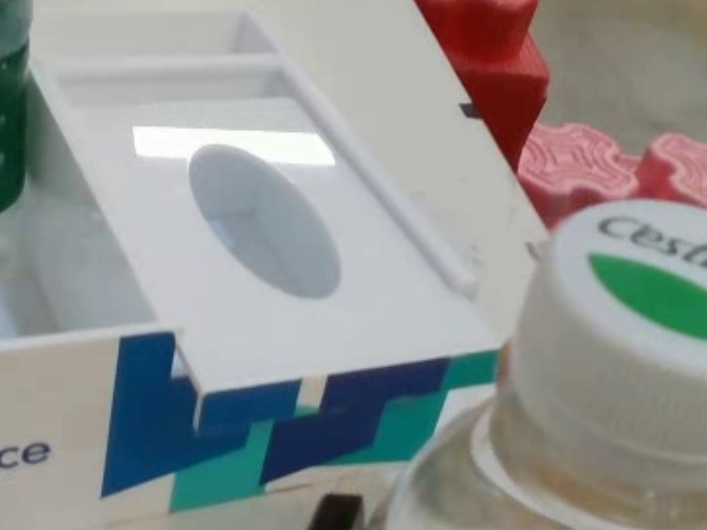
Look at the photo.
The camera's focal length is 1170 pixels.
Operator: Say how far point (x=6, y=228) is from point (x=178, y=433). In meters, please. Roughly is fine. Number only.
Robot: 0.13
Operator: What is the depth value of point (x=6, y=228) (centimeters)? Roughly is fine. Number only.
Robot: 43
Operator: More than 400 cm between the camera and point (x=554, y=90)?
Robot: No.
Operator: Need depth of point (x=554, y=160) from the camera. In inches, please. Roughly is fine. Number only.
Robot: 41
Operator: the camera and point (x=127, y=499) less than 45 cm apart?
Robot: Yes.
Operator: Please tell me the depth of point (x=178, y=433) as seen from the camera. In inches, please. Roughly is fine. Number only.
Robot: 14
